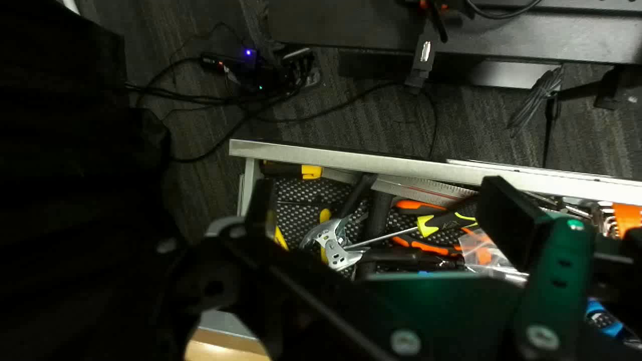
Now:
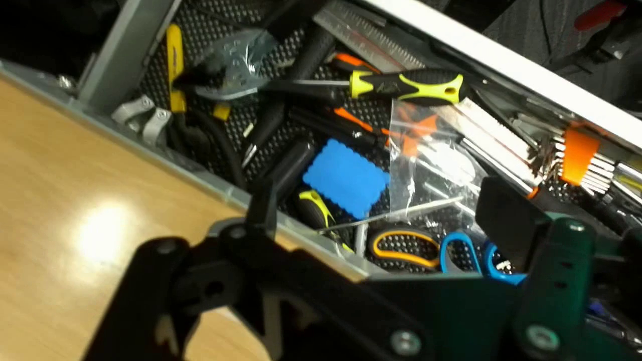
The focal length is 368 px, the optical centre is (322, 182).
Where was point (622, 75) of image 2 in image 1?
out of view
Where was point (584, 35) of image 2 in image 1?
out of view
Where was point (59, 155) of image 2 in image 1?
out of view
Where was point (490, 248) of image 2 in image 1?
hidden
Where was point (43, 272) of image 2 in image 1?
out of view
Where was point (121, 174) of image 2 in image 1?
out of view
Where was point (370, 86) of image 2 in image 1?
[435, 228]
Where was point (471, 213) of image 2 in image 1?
hidden
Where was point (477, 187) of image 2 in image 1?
hidden
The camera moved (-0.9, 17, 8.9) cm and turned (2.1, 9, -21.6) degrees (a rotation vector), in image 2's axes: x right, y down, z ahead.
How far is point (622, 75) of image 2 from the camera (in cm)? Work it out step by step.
In image 1: out of view, so can't triangulate
Depth by eye ≈ 104.0 cm
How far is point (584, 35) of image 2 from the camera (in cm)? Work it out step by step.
In image 1: out of view, so can't triangulate
Depth by eye ≈ 99.5 cm
